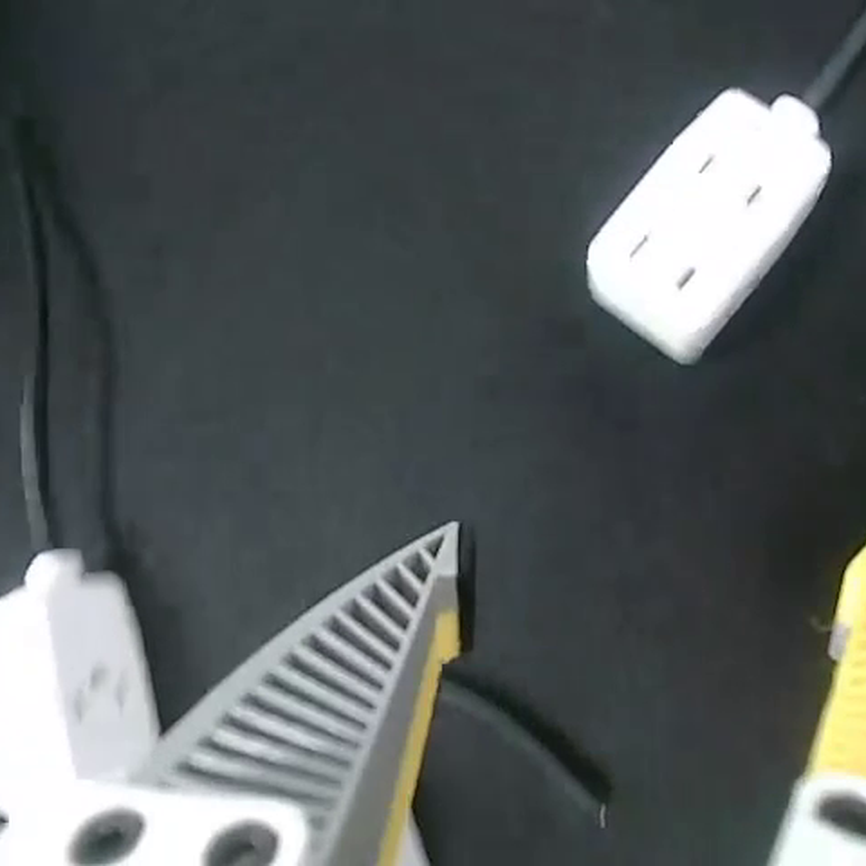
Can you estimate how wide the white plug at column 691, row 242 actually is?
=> About 0.031 meters.
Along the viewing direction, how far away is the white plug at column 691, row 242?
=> About 0.163 meters.
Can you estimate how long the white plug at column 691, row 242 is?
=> About 0.061 meters.
